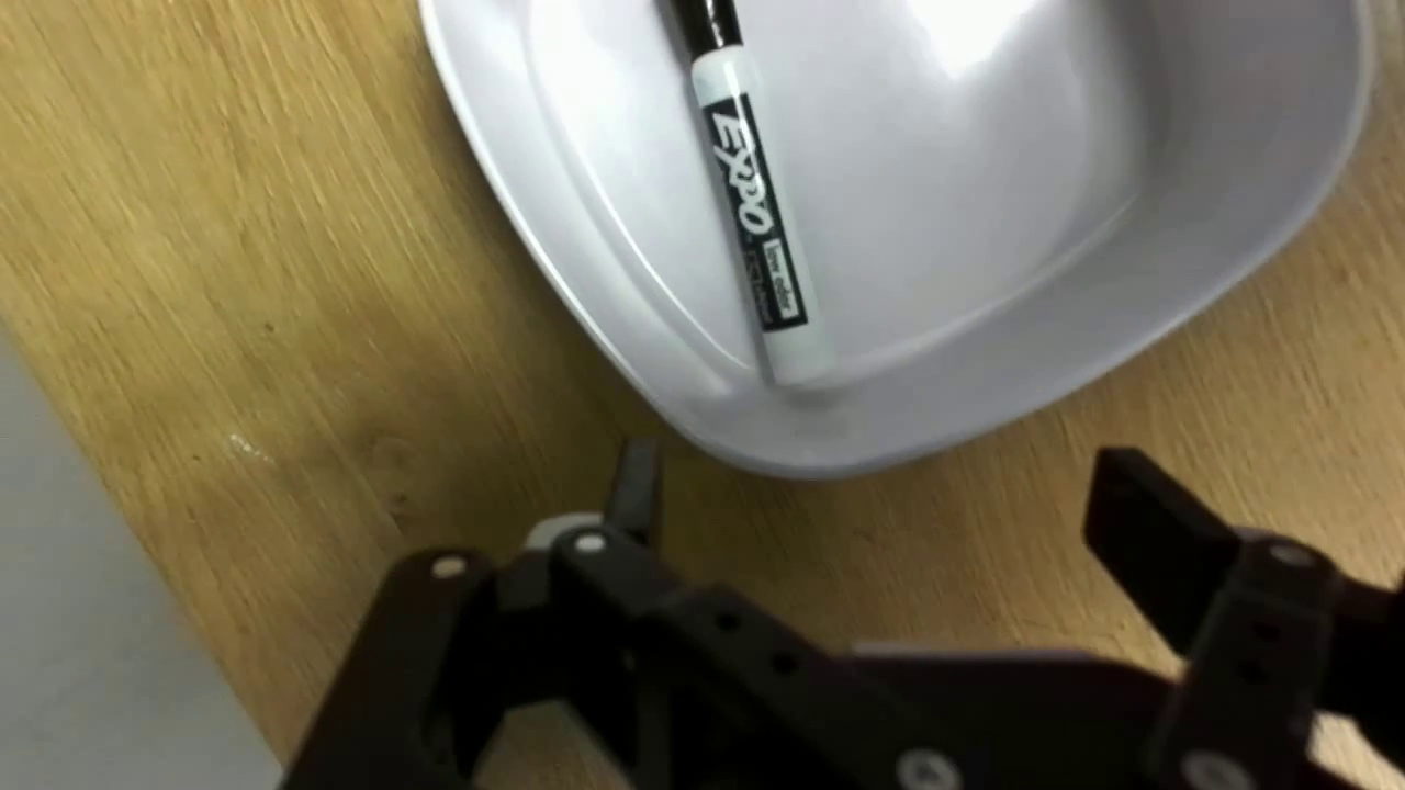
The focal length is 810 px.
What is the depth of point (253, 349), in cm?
25.7
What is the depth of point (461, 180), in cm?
24.1
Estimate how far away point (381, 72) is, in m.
0.235
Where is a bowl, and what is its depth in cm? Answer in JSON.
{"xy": [988, 187], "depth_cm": 23.2}
